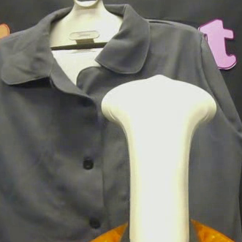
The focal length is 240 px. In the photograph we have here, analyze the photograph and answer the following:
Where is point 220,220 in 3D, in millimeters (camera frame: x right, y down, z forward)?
(132, 159, 283)

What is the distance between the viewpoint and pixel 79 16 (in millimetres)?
393

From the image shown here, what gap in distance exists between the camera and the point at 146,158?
0.139m

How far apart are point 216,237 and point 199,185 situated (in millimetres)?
213

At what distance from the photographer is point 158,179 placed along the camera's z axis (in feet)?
0.425

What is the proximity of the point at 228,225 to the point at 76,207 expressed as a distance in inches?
8.34

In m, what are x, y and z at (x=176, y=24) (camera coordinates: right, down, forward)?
(0.095, -0.203, 0.397)

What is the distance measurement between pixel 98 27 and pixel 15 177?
30.2cm

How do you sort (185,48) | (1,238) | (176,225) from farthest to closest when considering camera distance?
(185,48) > (1,238) > (176,225)

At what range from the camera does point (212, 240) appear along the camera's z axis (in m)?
0.103

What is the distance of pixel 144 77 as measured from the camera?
1.154ft

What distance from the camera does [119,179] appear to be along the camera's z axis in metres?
0.315

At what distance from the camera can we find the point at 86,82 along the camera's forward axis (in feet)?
1.108

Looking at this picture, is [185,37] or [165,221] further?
[185,37]

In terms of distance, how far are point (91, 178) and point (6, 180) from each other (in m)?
0.129

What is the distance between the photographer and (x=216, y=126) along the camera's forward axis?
31.7cm

